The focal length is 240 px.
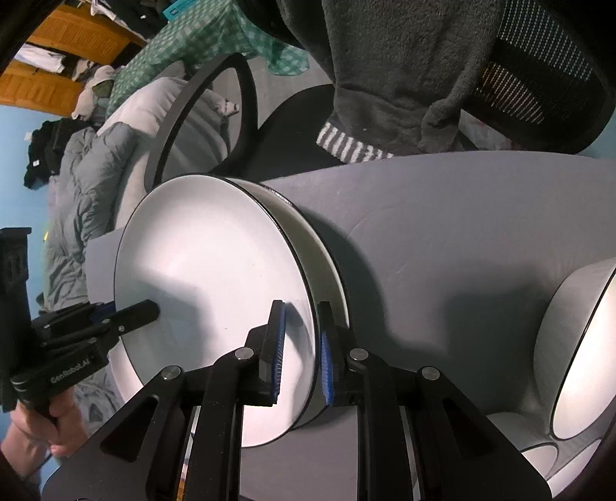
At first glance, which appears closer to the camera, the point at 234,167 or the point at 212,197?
the point at 212,197

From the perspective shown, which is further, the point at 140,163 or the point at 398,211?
the point at 140,163

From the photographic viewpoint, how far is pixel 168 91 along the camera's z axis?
70.9 centimetres

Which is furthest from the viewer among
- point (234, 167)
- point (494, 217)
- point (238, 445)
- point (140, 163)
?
point (140, 163)

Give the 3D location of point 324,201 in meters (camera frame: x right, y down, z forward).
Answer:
(0.016, -0.030, 0.143)

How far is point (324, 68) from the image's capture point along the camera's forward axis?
0.975 feet

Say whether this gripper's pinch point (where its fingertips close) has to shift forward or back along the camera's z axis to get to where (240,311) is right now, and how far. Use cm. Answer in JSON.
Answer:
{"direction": "forward", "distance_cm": 2.5}

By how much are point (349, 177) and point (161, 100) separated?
970 mm

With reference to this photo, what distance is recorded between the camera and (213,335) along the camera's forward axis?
0.166m

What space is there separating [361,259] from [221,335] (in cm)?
11.4

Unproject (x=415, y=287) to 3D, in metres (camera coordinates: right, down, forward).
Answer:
(0.068, 0.021, 0.124)

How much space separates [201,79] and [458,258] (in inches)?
16.17

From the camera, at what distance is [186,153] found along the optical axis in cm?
81.7

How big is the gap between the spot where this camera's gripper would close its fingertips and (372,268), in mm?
50

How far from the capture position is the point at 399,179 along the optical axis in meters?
0.125

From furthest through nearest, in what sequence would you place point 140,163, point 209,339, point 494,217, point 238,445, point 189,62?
1. point 189,62
2. point 140,163
3. point 209,339
4. point 494,217
5. point 238,445

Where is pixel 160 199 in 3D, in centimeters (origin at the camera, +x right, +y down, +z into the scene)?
(-9.5, -3.5, 14.3)

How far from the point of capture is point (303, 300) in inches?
4.51

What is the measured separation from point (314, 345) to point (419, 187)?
4.07 inches

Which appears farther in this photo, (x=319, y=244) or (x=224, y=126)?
(x=224, y=126)

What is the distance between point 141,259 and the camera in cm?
16.5

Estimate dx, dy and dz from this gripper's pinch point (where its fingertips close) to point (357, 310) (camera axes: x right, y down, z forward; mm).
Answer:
(34, -1, 8)

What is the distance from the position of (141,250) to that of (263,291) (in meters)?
0.110

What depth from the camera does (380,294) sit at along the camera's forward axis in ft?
0.431

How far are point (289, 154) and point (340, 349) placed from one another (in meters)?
0.379

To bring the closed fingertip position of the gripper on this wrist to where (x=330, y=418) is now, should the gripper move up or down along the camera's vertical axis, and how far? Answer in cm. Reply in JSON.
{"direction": "down", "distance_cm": 8.9}

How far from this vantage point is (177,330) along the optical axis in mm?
172
